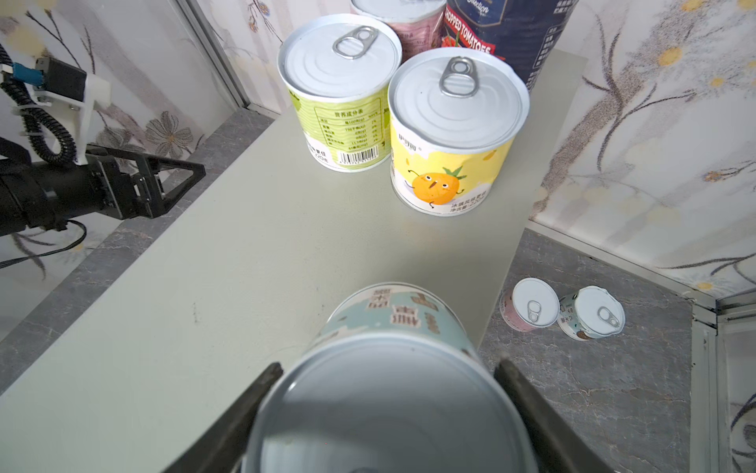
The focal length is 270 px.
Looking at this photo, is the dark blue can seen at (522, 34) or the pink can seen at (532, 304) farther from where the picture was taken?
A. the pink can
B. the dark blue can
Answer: A.
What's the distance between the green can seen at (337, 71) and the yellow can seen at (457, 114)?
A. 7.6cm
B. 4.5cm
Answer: A.
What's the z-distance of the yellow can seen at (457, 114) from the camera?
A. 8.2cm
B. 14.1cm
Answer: B.
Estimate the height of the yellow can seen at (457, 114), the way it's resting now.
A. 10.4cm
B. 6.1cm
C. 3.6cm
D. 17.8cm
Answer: B.
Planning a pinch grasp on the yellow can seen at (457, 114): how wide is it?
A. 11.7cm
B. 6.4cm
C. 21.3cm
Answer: B.
